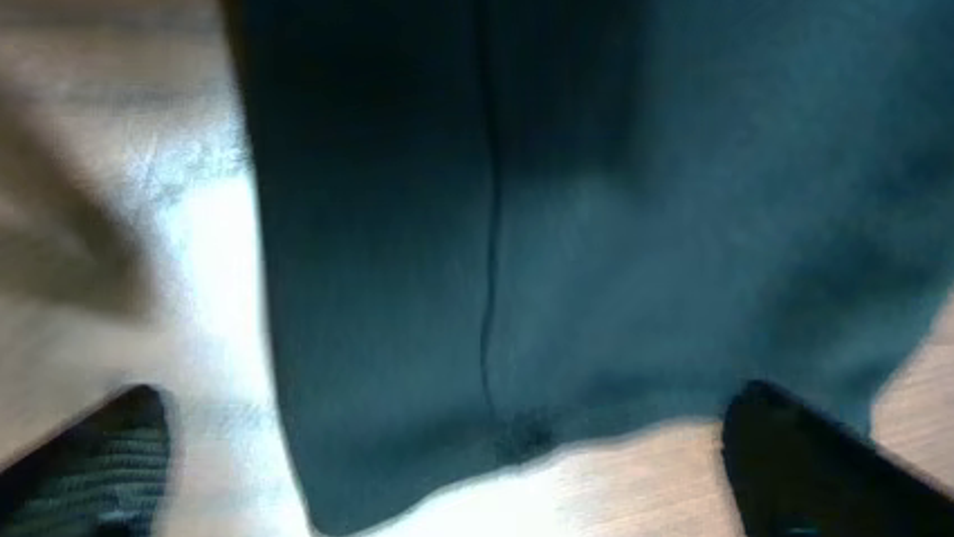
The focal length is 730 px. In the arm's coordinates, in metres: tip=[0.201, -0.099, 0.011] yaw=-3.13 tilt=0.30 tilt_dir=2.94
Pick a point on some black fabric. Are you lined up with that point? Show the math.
Black fabric: pixel (681, 3)
Going straight down, the gripper lands at: (400, 304)
Offset right in the image ≈ 0.042 m
Offset up in the image ≈ 0.046 m
Image right, in the arm's axes = (cos(yaw), sin(yaw)) = (cos(-3.13), sin(-3.13)) = (-1.000, -0.012)
Image up, in the arm's axes = (-sin(yaw), cos(yaw)) = (0.012, -1.000)
Move = offset right × image right + offset up × image up = 0.042 × (-1.000, -0.012) + 0.046 × (0.012, -1.000) = (-0.041, -0.047) m
New position = tip + move = (0.201, -0.099) + (-0.041, -0.047) = (0.160, -0.146) m
Length of the move = √((-0.041)² + (-0.047)²) = 0.062 m
Lined up (within 0.02 m)? 0.062 ≥ 0.02, so no
